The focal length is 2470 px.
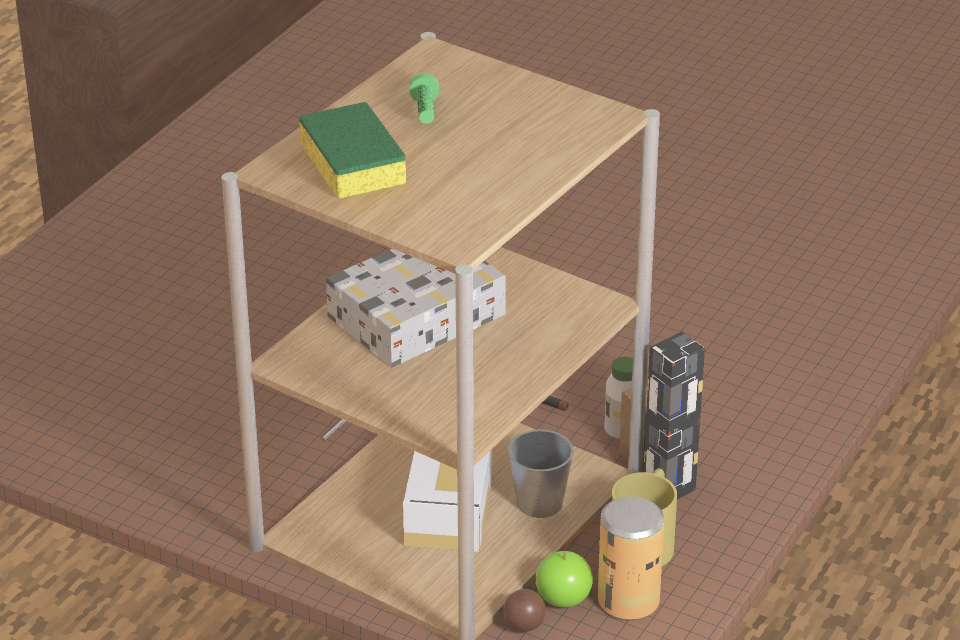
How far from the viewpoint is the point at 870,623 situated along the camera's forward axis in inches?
146.48

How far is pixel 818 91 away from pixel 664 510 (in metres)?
1.03

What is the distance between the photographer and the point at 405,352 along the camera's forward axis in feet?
8.41

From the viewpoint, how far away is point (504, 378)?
254.6 centimetres

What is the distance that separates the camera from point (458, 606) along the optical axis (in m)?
2.62

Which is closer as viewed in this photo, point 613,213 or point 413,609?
point 413,609

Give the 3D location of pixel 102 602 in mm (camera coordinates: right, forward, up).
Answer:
(-575, 3761, -430)

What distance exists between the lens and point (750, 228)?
10.511 ft

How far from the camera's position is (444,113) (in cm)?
251.4

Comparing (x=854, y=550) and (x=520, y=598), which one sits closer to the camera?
(x=520, y=598)

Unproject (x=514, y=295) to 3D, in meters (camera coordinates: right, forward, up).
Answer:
(0.037, 2.664, 0.026)

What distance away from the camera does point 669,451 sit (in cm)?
271.4

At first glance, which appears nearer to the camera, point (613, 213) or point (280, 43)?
point (613, 213)

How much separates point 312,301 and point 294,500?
0.38m

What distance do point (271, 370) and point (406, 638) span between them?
0.32 m

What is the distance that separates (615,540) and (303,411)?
0.51m

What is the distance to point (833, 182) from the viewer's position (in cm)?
329.1
